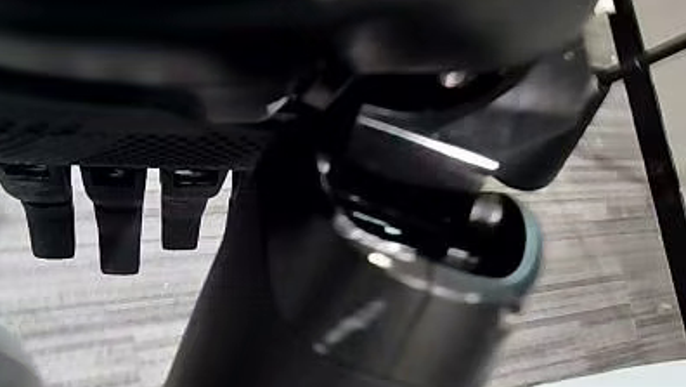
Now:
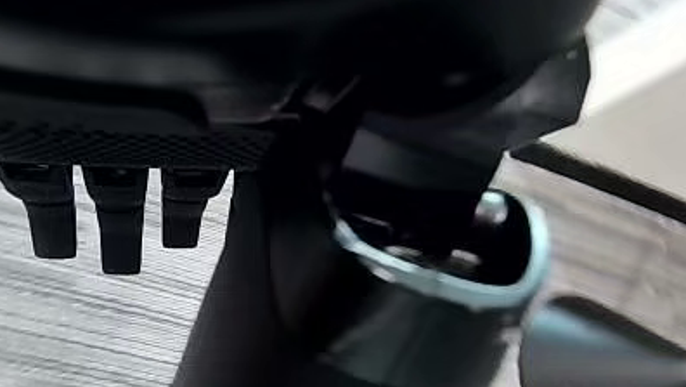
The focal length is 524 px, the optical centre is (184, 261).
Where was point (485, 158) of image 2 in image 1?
on the gripper
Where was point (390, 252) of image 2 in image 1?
on the gripper
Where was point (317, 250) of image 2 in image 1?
on the gripper
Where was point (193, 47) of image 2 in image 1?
on the gripper
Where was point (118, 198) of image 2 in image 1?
on the gripper
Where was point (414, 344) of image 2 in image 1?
on the gripper
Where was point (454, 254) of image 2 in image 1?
on the gripper
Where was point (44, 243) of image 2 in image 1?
on the gripper
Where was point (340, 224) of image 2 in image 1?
on the gripper
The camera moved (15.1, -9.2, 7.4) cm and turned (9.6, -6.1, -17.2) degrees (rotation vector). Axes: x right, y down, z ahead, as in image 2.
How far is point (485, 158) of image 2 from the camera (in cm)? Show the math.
In image 1: it moves with the camera, so can't triangulate
Depth by eye: about 7.2 cm
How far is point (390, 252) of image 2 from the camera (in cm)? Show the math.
In image 1: it moves with the camera, so can't triangulate
Depth by eye: about 7.2 cm
